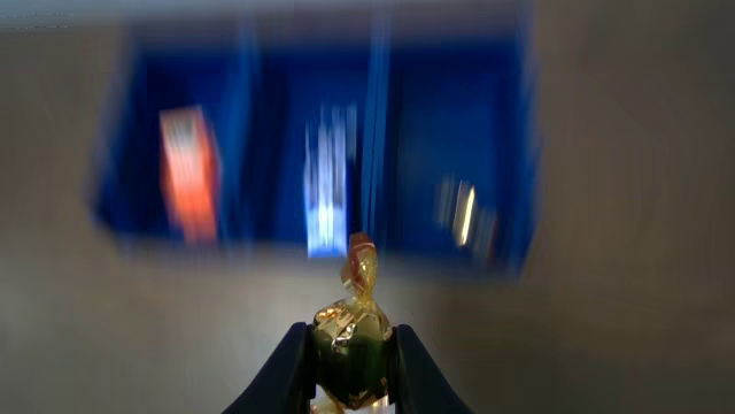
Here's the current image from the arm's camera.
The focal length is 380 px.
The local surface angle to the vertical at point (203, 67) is 29 degrees.
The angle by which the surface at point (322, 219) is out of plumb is 78 degrees.
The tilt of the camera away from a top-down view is 16 degrees.
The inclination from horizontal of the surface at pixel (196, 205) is 7 degrees.
